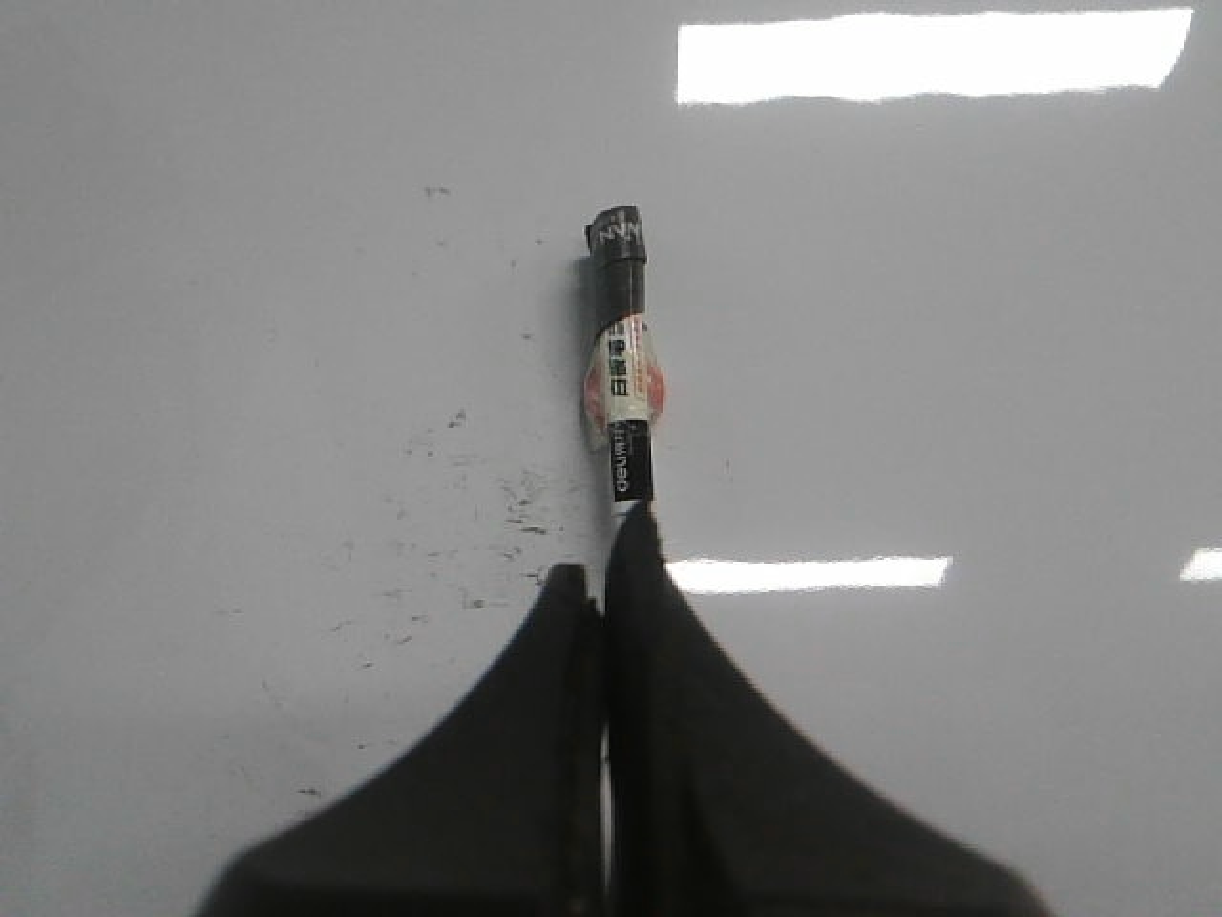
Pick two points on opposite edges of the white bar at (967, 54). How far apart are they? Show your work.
Real size ≈ 20.7 cm
Endpoints: (679, 62), (1181, 49)
Apparent size = √((1181 − 679)² + (62 − 49)²) = 502 px
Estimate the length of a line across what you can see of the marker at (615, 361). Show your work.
Real size ≈ 2.3 cm
Endpoints: (590, 361), (655, 361)
Apparent size = 655 − 590 = 65 px
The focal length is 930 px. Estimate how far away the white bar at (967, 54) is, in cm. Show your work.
Depth = focal length × real size ÷ apparent size = 930 × 20.7 ÷ 502 = 38.3 cm
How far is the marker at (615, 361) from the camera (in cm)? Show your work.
Depth = focal length × real size ÷ apparent size = 930 × 2.3 ÷ 65 = 32.9 cm
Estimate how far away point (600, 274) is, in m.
0.338
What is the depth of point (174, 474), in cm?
33.9
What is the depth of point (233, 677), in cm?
32.4
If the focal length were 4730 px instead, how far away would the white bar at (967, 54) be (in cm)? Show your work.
Depth = focal length × real size ÷ apparent size = 4730 × 20.7 ÷ 502 = 195.0 cm
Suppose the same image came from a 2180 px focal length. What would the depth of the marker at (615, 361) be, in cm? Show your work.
Depth = focal length × real size ÷ apparent size = 2180 × 2.3 ÷ 65 = 77.1 cm
